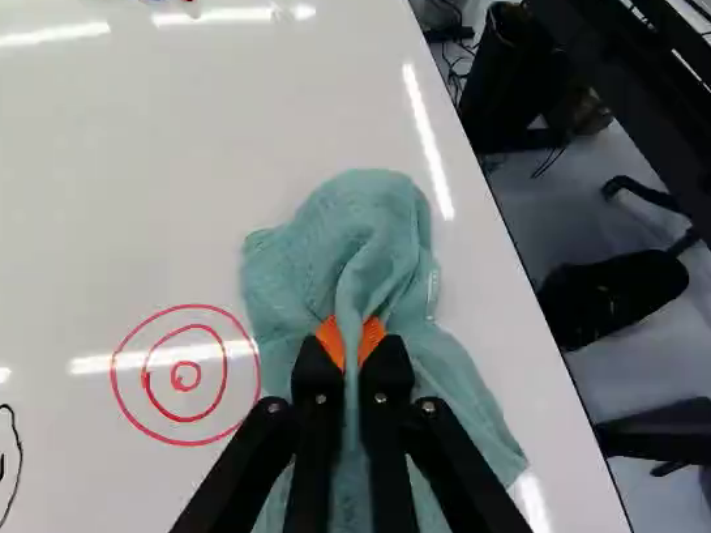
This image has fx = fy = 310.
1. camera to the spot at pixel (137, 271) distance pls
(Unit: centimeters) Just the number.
22.6
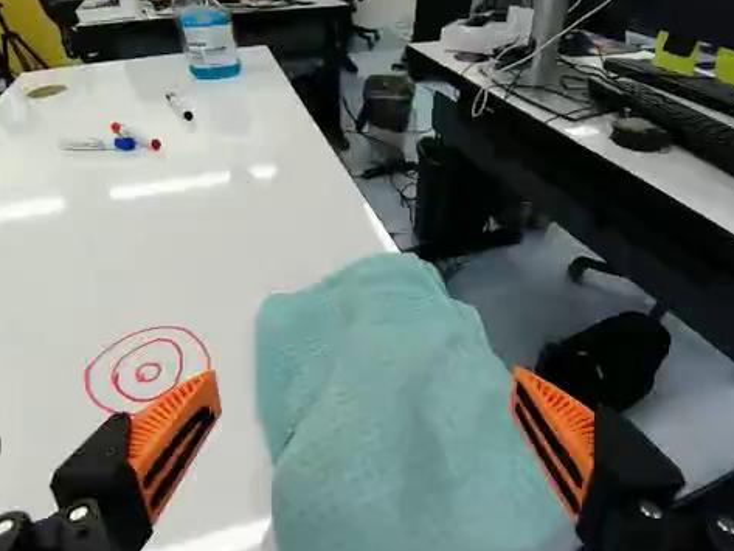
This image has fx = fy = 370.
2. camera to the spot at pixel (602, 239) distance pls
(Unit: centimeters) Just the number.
65.8
